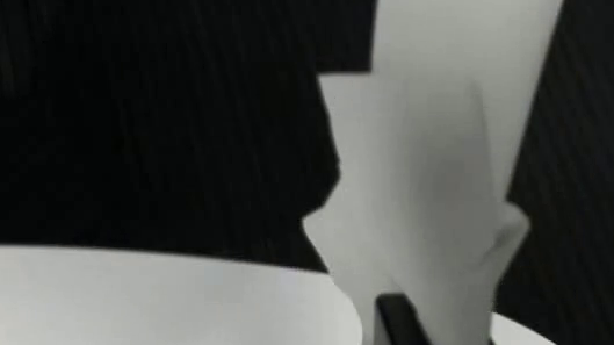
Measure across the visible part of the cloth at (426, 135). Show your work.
True span: about 3.7 cm
Opposite edges: (328, 120), (519, 149)
Apparent span = sqrt((519 - 328)^2 + (149 - 120)^2) = 193 px
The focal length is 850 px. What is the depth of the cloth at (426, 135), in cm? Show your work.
Distance = focal length * true span / apparent span = 850 * 3.7 / 193 = 16.3 cm
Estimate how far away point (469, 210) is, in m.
0.158
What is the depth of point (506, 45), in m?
0.160
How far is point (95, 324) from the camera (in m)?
0.379
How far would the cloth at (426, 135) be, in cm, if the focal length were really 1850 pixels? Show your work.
Distance = focal length * true span / apparent span = 1850 * 3.7 / 193 = 35.5 cm
